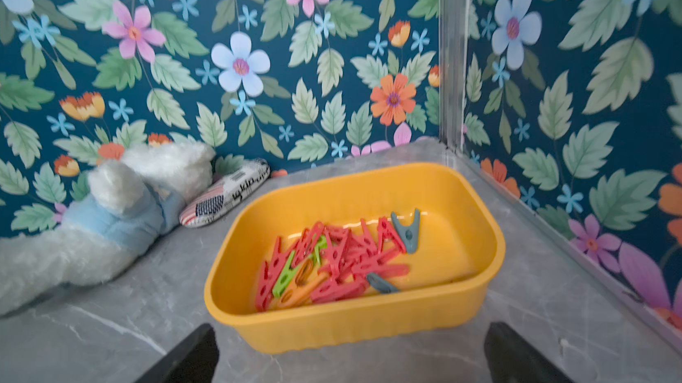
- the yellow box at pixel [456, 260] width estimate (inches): 7
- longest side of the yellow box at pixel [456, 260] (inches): 9
